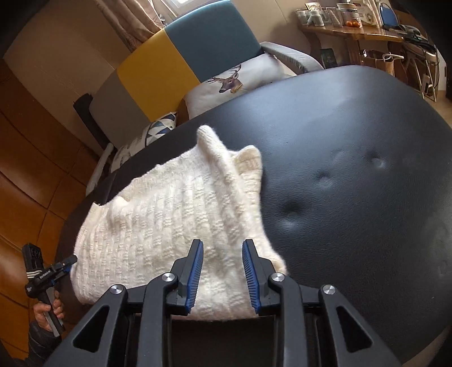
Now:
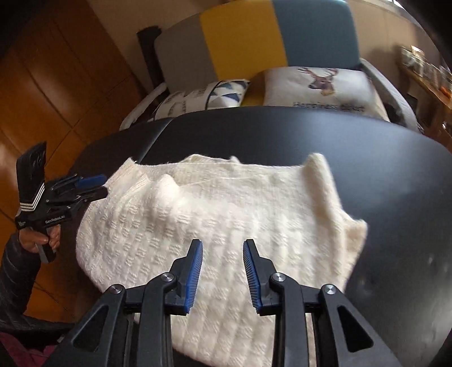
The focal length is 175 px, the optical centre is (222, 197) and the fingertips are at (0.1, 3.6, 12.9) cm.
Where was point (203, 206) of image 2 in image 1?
[141, 200]
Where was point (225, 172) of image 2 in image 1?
[152, 175]
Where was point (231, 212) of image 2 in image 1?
[157, 193]
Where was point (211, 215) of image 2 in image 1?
[145, 201]
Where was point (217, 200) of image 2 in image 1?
[149, 193]
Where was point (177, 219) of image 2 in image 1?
[125, 213]
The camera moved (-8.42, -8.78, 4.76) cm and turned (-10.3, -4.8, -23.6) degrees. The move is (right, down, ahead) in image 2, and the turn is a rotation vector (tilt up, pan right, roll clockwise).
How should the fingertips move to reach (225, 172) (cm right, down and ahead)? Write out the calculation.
Same point in image 1: (152, 175)
Lens distortion: too large to triangulate
Estimated depth: about 26.0 cm
Right of the camera = (x - centre x) * depth / focal length = (225 - 222) * 26.0 / 175 = 0.4 cm
Down from the camera = (y - centre y) * depth / focal length = (172 - 197) * 26.0 / 175 = -3.7 cm
From the fingertips = (right, down, depth) - fingertips = (0.4, -3.7, 26.0) - (0.1, 3.6, 12.9) = (0.3, -7.3, 13.1) cm
Between the fingers? no
